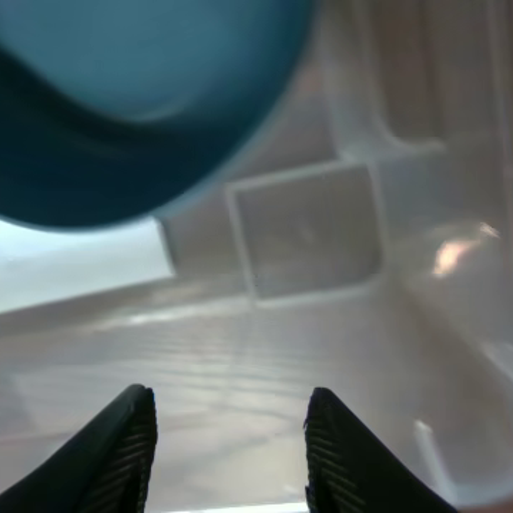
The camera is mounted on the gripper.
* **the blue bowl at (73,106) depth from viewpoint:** 21cm
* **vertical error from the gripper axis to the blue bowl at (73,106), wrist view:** 5cm up
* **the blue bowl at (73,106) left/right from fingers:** 7cm to the left
